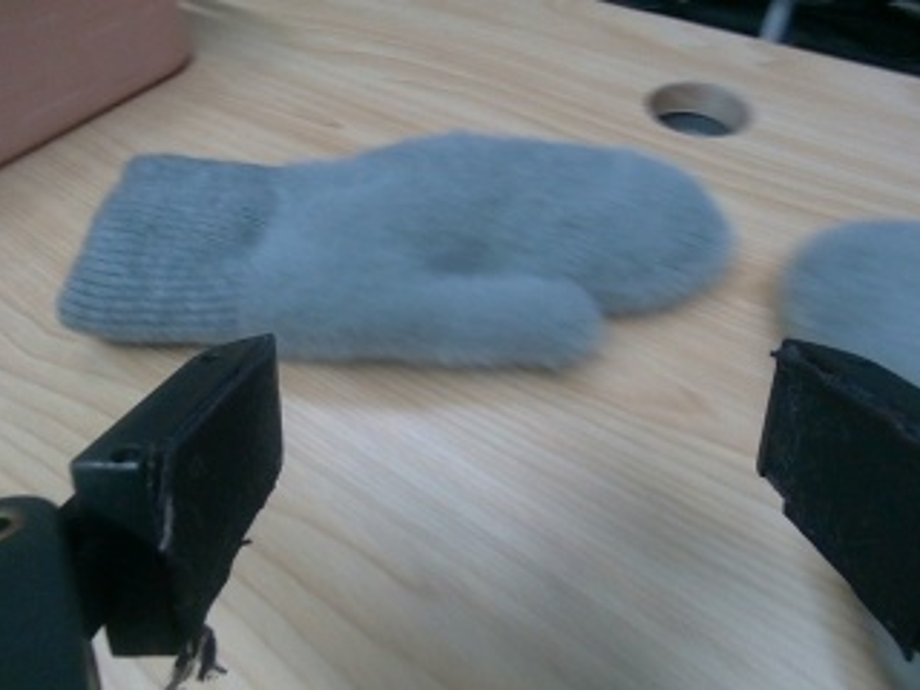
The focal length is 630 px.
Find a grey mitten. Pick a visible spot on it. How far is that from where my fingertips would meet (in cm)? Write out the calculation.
Where the fingertips would meet: at (507, 392), depth ≈ 11.2 cm
Grey mitten: at (444, 251), depth ≈ 20.1 cm
Forward = object depth - fingertip depth = 20.1 - 11.2 = 8.9 cm
Right of the fingertips ≈ -1.3 cm
Down from the fingertips ≈ -3.9 cm
Total distance = sqrt(forward^2 + right^2 + down^2) = sqrt(8.9^2 + (-1.3)^2 + (-3.9)^2) = 9.8 cm
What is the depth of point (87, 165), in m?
0.285
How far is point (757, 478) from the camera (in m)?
0.181
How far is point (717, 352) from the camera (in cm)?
21.0
